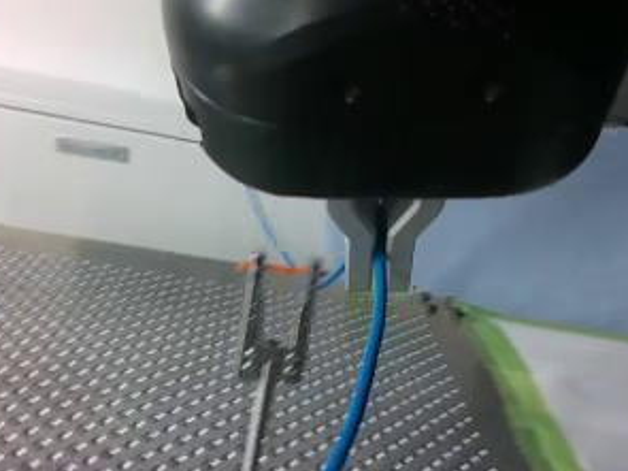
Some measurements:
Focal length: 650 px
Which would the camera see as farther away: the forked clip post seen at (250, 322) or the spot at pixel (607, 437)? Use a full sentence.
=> Of the forked clip post seen at (250, 322) and the spot at pixel (607, 437), the more remote from the camera is the spot at pixel (607, 437).
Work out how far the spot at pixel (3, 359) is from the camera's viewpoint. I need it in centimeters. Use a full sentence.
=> The camera sees the spot at pixel (3, 359) at a depth of 45.9 cm.
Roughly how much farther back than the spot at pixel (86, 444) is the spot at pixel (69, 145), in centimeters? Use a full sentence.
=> The difference in camera distance, the spot at pixel (69, 145) minus the spot at pixel (86, 444), is 71.9 cm.
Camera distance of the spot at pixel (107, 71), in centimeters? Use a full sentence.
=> Relative to the camera, the spot at pixel (107, 71) sits at a depth of 130.9 cm.
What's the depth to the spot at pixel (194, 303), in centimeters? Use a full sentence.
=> The camera is separated from the spot at pixel (194, 303) by 59.7 cm.
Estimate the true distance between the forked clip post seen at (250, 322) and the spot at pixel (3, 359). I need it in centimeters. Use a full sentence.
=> The straight-line distance between the forked clip post seen at (250, 322) and the spot at pixel (3, 359) is 25.8 cm.
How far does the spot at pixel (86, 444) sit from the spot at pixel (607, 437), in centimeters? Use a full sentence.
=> The vector from the spot at pixel (607, 437) to the spot at pixel (86, 444) has a length of 40.4 cm.
